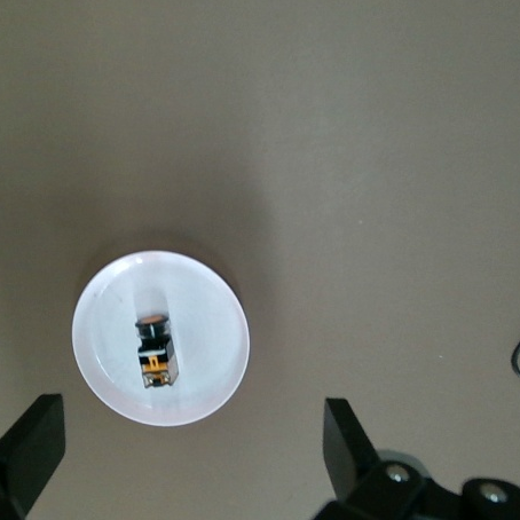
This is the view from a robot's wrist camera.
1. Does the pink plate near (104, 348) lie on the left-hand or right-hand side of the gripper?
left
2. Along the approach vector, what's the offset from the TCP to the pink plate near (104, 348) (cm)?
30.5
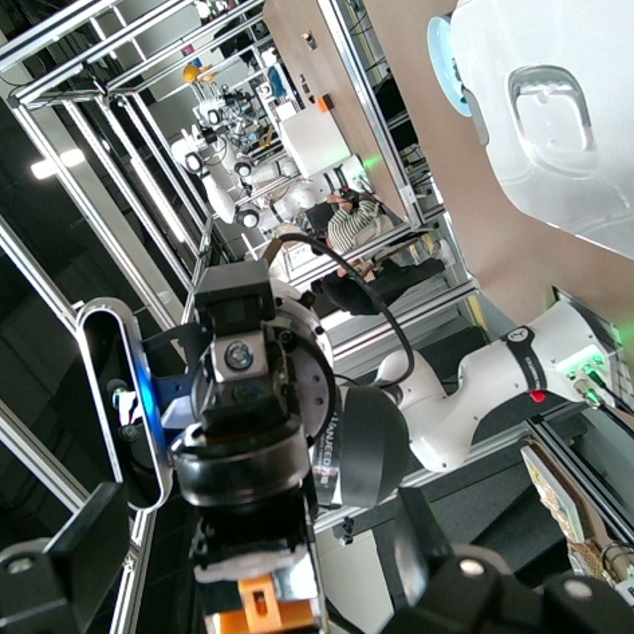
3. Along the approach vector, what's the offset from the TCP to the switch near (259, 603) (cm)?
1.1
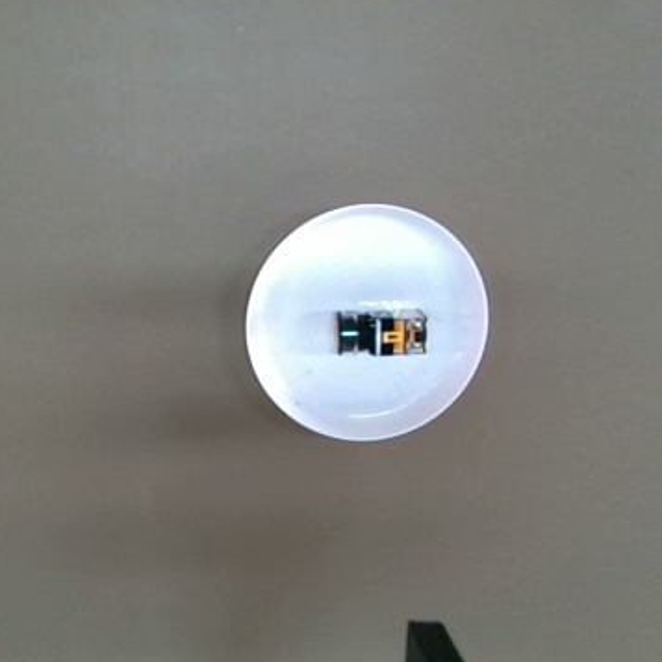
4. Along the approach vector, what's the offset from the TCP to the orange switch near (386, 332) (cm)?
37.5
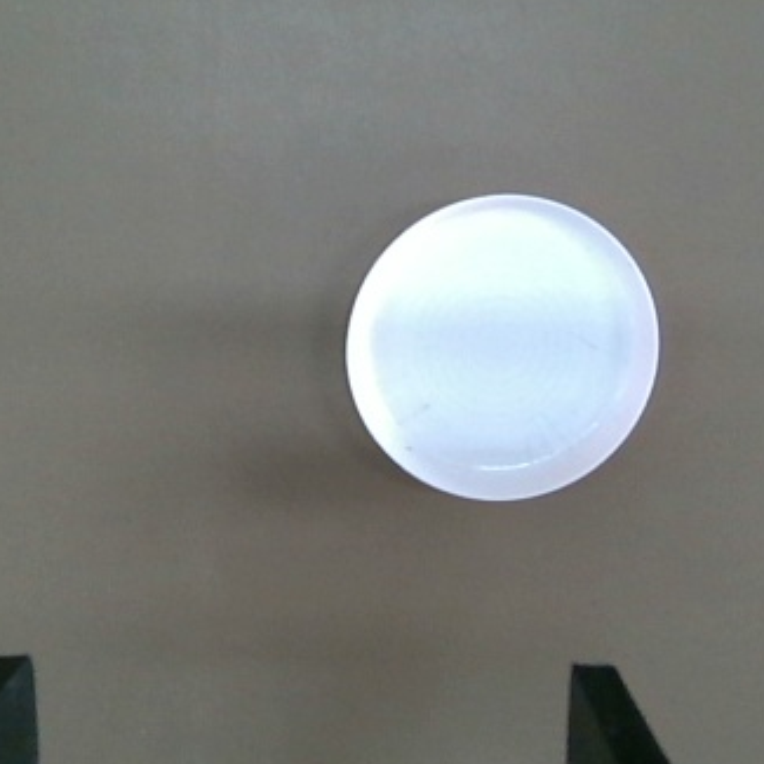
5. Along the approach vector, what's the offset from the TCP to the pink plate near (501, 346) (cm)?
39.4
